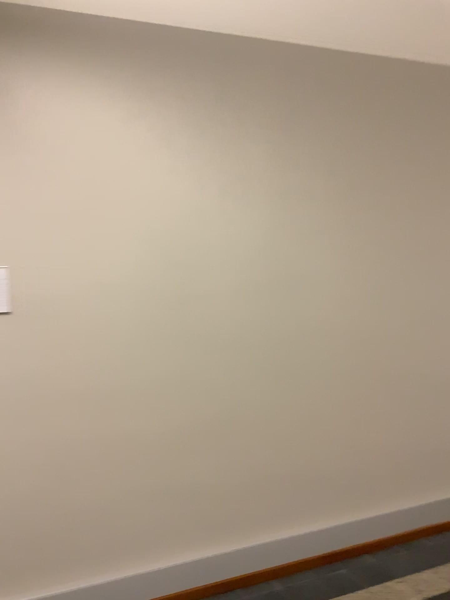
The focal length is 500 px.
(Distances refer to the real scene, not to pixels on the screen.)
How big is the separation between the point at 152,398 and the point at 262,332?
2.32 feet

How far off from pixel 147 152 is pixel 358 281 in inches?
57.7

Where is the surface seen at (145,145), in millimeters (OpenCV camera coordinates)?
(-410, -772, 2596)

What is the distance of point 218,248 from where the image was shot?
272cm

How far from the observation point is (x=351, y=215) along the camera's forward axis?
120 inches

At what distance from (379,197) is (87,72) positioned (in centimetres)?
185

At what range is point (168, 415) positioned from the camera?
2.60m

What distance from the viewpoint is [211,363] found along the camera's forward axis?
2688 mm

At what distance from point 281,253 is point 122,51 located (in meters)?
1.36

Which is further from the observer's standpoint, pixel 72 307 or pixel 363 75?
pixel 363 75

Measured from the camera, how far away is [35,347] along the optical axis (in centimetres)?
236

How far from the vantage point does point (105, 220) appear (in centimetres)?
251

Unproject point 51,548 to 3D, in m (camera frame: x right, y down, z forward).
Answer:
(-0.82, 1.21, 2.37)

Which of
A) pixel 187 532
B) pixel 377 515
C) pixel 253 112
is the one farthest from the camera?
pixel 377 515

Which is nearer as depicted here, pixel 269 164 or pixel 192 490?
pixel 192 490

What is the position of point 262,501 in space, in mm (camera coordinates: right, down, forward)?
(215, 1159, 2773)

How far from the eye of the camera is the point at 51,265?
7.87ft

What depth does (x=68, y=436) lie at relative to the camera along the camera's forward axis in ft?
7.90

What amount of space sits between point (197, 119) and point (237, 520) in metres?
2.19

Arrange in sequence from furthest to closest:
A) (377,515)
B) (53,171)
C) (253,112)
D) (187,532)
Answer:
1. (377,515)
2. (253,112)
3. (187,532)
4. (53,171)

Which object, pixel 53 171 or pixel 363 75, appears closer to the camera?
pixel 53 171

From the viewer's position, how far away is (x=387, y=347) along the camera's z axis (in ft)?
10.2

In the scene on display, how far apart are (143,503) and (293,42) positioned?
8.90 feet
